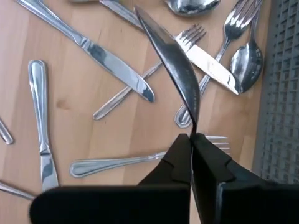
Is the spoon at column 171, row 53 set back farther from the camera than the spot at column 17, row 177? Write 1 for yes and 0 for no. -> 0
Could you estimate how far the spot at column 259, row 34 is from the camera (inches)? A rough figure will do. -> 9 inches.
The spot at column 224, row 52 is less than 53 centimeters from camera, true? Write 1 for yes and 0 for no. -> 1
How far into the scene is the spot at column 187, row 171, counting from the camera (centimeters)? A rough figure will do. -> 6 centimeters.
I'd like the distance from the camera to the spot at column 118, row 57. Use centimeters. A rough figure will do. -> 25 centimeters.
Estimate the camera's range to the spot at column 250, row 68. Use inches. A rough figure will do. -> 9 inches.
